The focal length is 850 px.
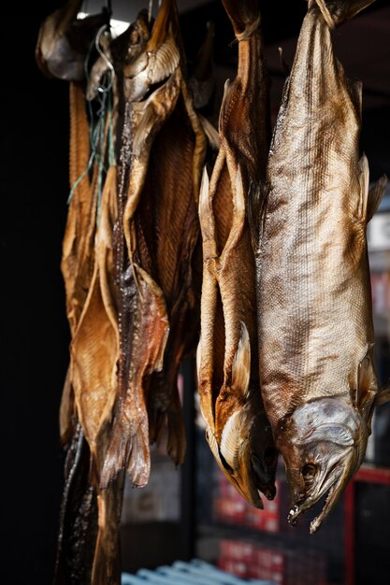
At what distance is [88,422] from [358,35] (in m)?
1.70

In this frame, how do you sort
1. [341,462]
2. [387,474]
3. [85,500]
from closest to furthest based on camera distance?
[341,462] → [85,500] → [387,474]

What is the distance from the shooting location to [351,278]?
165 cm

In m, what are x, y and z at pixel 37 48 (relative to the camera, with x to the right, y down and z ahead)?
(-0.47, -0.74, 2.56)

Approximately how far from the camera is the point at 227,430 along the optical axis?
173 centimetres

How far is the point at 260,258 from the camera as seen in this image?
5.79ft

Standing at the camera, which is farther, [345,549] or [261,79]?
[345,549]

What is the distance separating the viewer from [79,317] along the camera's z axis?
2479 mm

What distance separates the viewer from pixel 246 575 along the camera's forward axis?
4.58m

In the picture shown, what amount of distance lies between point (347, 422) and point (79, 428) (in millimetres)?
1067

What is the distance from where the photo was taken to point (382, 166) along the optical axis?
12.4 feet

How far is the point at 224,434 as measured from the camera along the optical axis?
1.73 meters

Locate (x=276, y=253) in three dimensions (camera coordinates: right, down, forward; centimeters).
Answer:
(17, -8, 173)

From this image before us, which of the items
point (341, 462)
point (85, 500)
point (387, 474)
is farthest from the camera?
point (387, 474)

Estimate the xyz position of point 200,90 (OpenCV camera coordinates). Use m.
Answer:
(0.01, -0.54, 2.24)

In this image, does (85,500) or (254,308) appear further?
(85,500)

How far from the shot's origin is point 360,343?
1636 millimetres

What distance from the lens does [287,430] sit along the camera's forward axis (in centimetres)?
166

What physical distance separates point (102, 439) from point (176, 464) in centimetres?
21

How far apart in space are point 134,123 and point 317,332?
0.85 meters

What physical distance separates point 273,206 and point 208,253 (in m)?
0.19

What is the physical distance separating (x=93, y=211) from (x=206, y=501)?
2.77m

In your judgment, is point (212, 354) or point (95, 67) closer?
point (212, 354)
